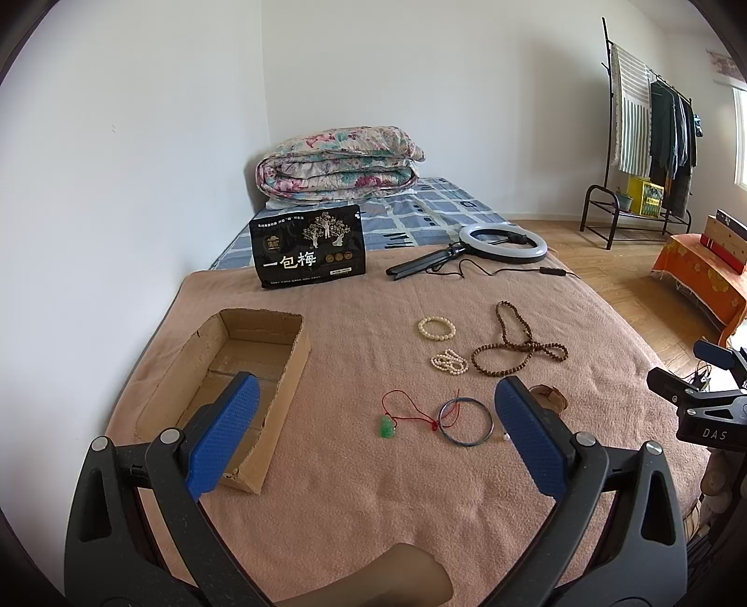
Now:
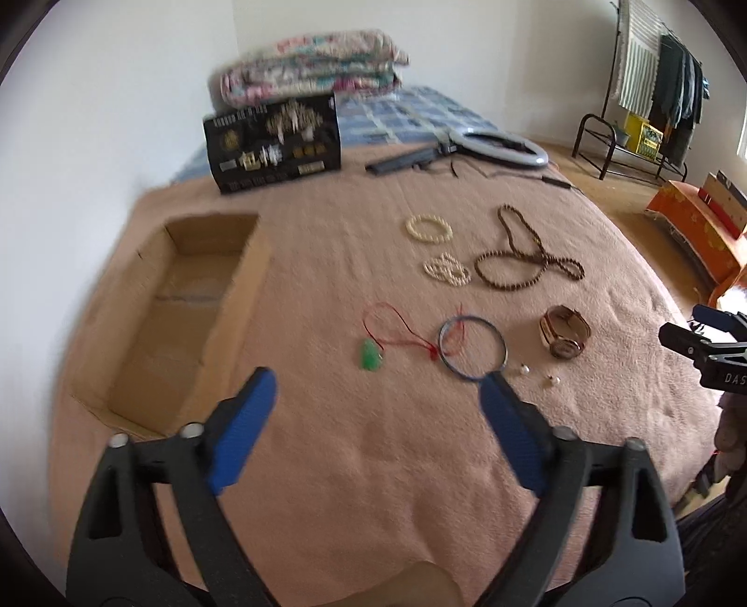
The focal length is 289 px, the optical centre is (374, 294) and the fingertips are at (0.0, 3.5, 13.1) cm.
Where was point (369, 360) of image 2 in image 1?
[385, 431]
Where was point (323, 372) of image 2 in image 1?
[351, 439]
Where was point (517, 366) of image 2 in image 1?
[501, 434]
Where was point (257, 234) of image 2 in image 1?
[301, 333]
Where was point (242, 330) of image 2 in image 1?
[288, 405]
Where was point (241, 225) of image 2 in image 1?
[286, 322]
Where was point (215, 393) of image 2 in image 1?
[269, 449]
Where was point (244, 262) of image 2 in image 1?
[293, 355]
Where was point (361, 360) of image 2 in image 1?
[380, 431]
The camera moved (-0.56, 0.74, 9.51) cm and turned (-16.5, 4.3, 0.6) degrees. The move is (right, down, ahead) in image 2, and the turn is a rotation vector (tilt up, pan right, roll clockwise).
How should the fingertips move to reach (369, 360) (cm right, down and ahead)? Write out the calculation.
Same point in image 1: (385, 431)
Lens distortion: too large to triangulate
Estimated depth ≈ 25.1 cm
Right of the camera = (x − centre x) × depth ÷ focal length = (369 − 374) × 25.1 ÷ 289 = -0.4 cm
Down from the camera = (y − centre y) × depth ÷ focal length = (360 − 294) × 25.1 ÷ 289 = 5.7 cm
From the fingertips = (right, down, depth) − fingertips = (-0.4, 5.7, 25.1) − (0.0, 3.5, 13.1) = (-0.4, 2.2, 12.0) cm
Between the fingers? no
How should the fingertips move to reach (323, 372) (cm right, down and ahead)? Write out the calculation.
Same point in image 1: (351, 439)
Lens distortion: too large to triangulate
Estimated depth ≈ 24.4 cm
Right of the camera ≈ -4.5 cm
Down from the camera ≈ 6.9 cm
From the fingertips = (right, down, depth) − fingertips = (-4.5, 6.9, 24.4) − (0.0, 3.5, 13.1) = (-4.5, 3.4, 11.3) cm
Between the fingers? no
